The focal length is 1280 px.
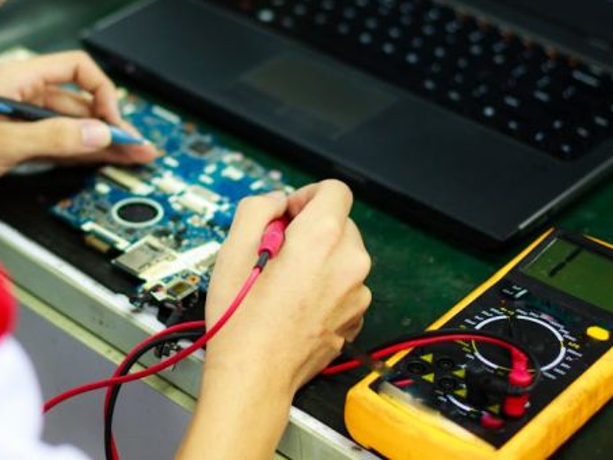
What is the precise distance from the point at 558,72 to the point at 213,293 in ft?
1.33

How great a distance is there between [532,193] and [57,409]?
1.39 feet

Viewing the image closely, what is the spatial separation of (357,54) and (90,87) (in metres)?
0.24

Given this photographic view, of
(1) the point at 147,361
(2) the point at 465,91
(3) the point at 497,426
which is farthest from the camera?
(2) the point at 465,91

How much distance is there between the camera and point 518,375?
77 cm

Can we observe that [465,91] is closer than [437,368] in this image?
No

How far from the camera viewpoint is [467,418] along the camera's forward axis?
2.50ft

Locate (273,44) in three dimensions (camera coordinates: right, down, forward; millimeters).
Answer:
(-30, -169, 1160)

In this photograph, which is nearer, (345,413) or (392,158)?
(345,413)

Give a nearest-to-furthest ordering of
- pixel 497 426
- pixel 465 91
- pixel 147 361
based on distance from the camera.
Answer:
pixel 497 426
pixel 147 361
pixel 465 91

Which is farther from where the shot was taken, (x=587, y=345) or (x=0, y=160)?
(x=0, y=160)

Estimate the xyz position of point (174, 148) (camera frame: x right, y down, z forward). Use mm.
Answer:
(-109, -67, 1055)

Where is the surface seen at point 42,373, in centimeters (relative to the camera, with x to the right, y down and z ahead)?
(-22, 12, 107)

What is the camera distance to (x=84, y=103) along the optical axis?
1071 millimetres

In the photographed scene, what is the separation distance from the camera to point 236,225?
876 mm

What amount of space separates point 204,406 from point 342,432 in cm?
9

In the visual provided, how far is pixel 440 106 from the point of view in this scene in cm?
107

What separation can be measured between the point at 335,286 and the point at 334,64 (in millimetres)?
342

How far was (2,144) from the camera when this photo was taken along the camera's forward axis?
3.30 ft

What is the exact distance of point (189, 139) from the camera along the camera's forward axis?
1.07 meters

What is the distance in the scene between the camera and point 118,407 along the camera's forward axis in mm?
972

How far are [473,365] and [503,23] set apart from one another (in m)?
0.45

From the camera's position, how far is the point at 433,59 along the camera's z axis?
1121 millimetres
